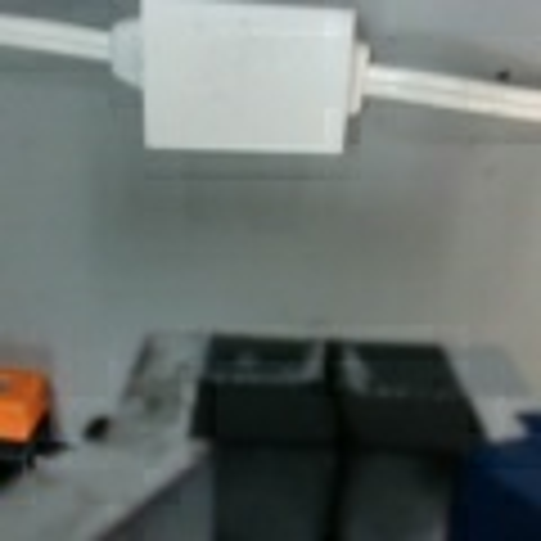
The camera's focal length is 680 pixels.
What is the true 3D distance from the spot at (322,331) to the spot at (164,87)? 86 millimetres
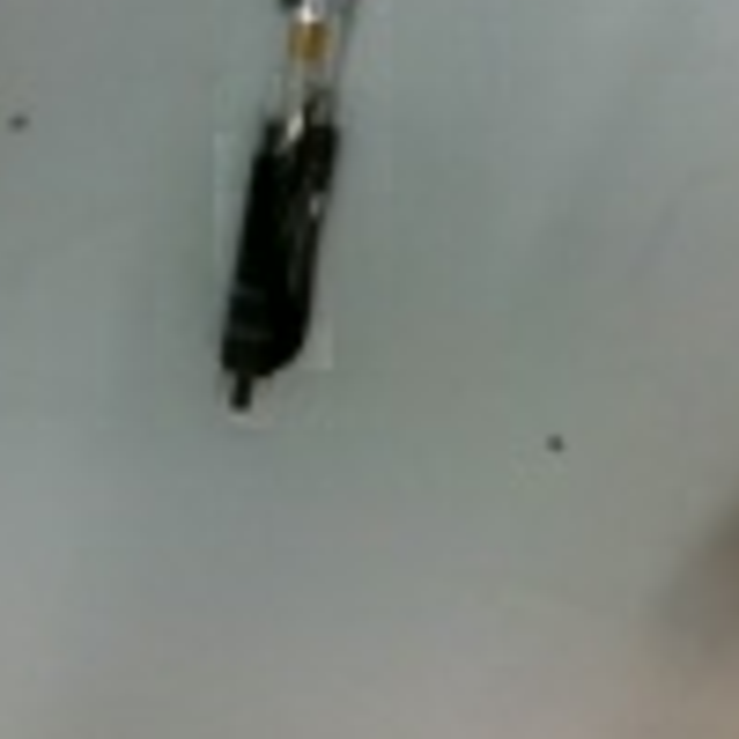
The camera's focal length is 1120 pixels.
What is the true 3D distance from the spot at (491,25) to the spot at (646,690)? 145 millimetres
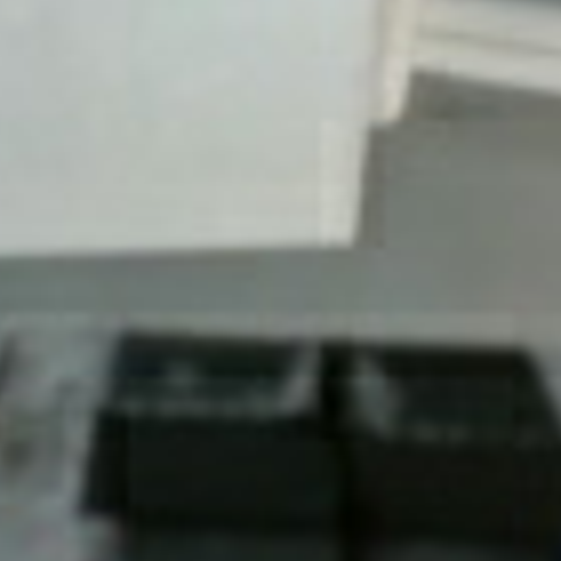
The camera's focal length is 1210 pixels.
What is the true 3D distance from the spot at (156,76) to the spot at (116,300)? 47 millimetres
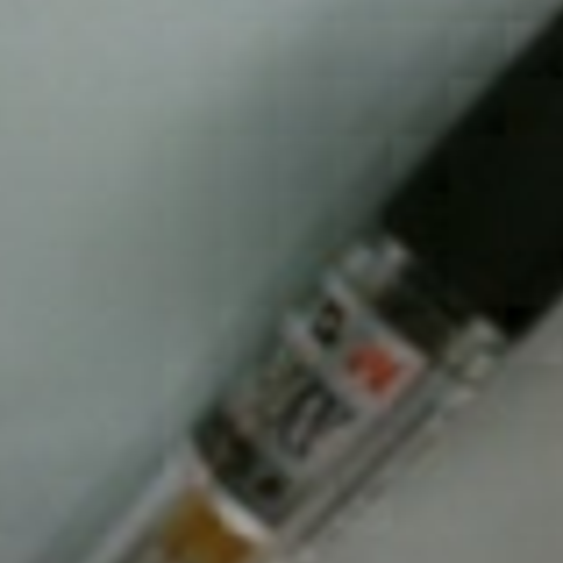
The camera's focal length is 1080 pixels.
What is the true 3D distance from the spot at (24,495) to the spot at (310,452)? 25 millimetres
